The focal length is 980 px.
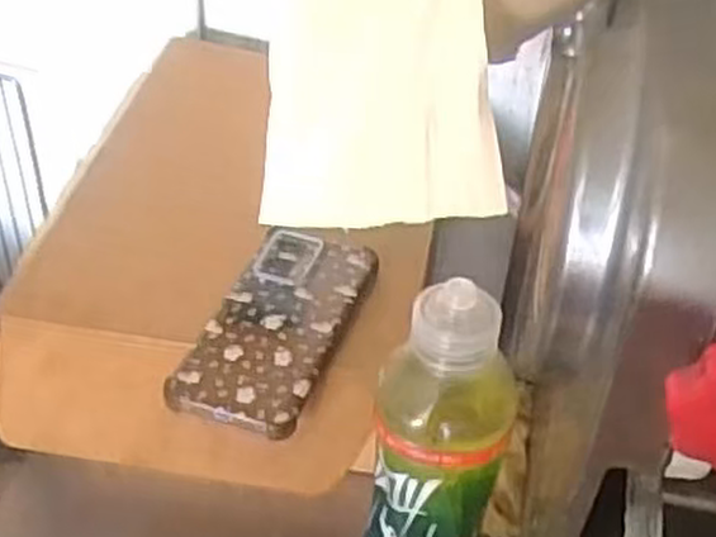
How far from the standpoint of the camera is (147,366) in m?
0.594

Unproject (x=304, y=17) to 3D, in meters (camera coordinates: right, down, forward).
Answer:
(-0.026, -0.125, 0.488)

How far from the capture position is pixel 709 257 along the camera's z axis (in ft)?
0.948

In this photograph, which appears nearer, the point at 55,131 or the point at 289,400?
the point at 289,400

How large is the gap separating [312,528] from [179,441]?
112mm

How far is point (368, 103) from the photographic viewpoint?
48.3 cm

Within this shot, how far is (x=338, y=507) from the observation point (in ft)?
2.066

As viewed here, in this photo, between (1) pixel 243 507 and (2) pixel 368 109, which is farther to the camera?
(1) pixel 243 507

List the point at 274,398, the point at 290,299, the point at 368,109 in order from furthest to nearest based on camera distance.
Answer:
1. the point at 290,299
2. the point at 274,398
3. the point at 368,109

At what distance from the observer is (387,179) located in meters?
0.489

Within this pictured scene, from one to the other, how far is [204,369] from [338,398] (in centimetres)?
8.0

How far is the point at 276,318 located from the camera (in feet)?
1.991

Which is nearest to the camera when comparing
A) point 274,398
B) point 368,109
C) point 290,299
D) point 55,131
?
point 368,109

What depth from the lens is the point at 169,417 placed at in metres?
0.569

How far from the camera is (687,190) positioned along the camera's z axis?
29.0cm

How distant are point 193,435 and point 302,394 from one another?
6.6cm

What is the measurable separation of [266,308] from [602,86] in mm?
309

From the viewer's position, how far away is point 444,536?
1.645 ft

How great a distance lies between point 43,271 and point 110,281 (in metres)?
0.053

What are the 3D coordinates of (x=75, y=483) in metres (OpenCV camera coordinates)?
(-0.178, 0.135, 0.622)

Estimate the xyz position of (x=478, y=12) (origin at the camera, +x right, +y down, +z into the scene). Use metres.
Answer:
(0.054, -0.116, 0.440)

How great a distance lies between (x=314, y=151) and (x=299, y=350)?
0.138 metres

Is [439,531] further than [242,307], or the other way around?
[242,307]
